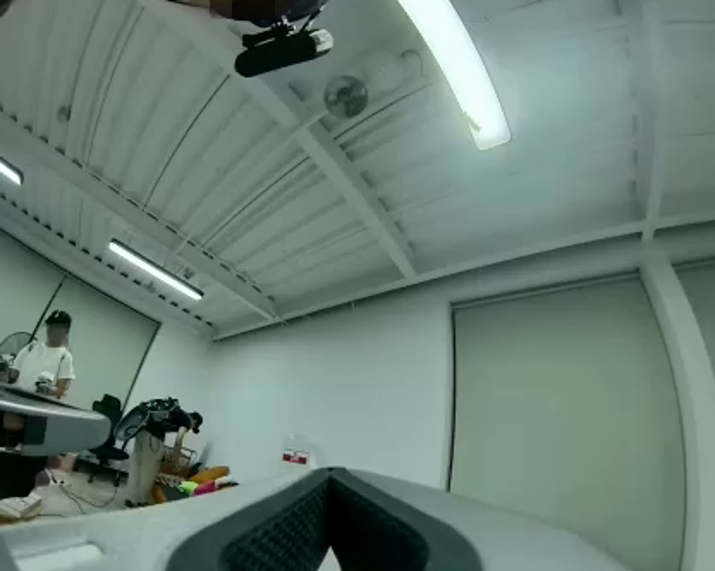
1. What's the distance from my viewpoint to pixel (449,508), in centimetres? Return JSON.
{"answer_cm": 5.8}
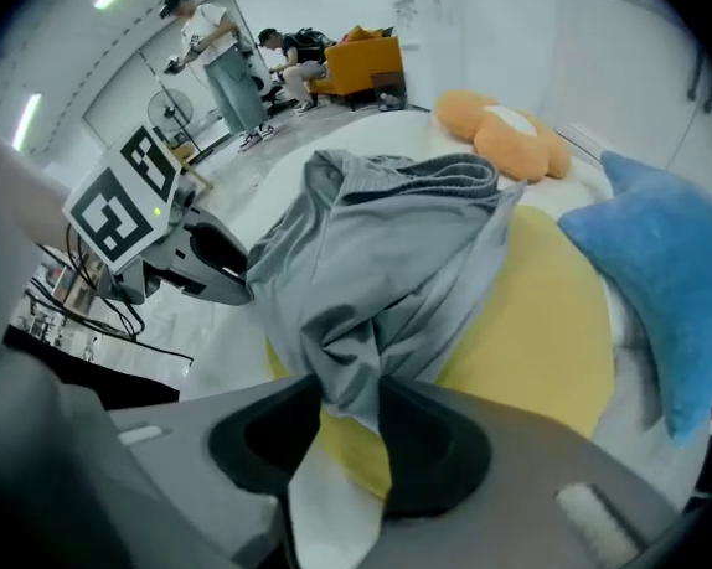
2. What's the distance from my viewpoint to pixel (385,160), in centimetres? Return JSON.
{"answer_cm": 16.5}
